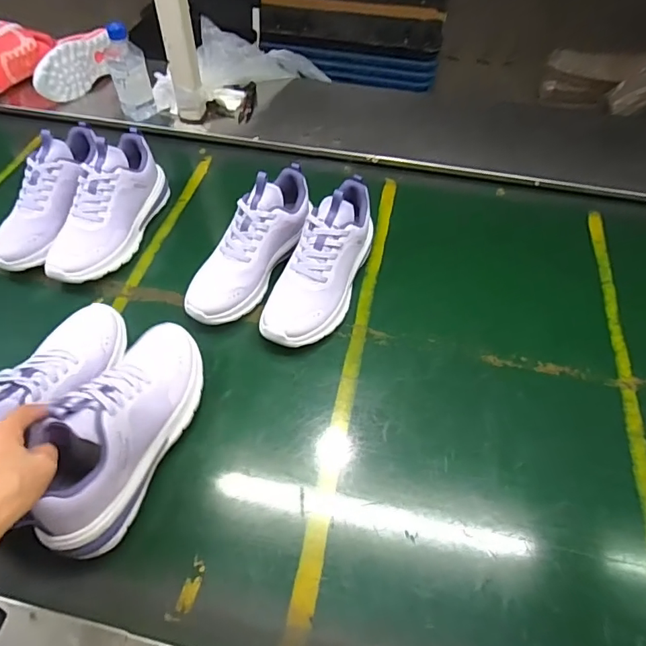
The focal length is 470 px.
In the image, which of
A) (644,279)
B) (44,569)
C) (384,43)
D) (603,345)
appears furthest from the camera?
(384,43)

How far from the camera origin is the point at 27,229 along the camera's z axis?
68.8cm

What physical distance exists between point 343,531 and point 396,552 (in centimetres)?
5.9

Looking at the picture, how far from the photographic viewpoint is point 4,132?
999 mm

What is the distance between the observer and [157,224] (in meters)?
0.782

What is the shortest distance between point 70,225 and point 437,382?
56.3 centimetres

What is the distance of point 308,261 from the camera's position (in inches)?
24.73

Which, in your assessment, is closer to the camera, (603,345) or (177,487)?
(177,487)

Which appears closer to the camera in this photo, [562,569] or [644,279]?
[562,569]

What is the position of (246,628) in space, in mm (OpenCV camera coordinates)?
(-73, 289, 450)

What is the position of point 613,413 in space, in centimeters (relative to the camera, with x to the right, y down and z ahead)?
(36.9, 11.4, 61.2)

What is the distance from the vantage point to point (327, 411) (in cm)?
58.7

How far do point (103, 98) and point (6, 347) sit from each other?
2.173 ft

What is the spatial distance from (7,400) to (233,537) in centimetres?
26.1

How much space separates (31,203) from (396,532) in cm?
67.8

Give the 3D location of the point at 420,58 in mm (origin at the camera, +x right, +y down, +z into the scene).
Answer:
(388, -1055, 1887)

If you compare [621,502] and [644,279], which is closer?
[621,502]

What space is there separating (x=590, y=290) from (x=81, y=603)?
78.8 cm

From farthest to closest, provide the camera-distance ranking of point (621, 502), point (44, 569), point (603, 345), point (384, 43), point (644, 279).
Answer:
point (384, 43) > point (644, 279) > point (603, 345) > point (621, 502) > point (44, 569)

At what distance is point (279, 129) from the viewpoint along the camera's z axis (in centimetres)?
93.1

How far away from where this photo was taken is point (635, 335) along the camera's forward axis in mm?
1494

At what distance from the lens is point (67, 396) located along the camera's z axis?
1.514 feet

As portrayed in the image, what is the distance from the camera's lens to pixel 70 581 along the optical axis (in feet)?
1.505
